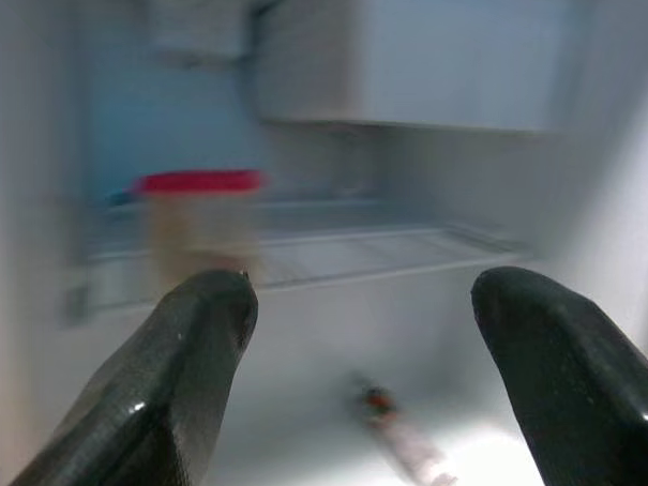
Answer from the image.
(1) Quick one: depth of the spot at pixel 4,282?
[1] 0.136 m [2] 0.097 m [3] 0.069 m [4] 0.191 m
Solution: 1
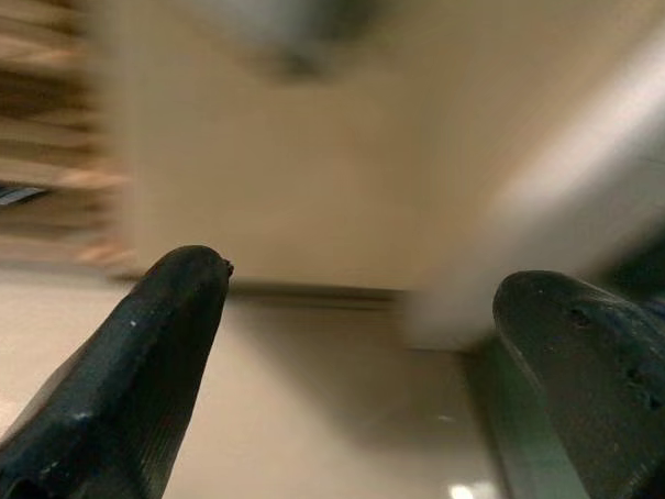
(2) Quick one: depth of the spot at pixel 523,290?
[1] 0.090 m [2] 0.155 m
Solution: 1
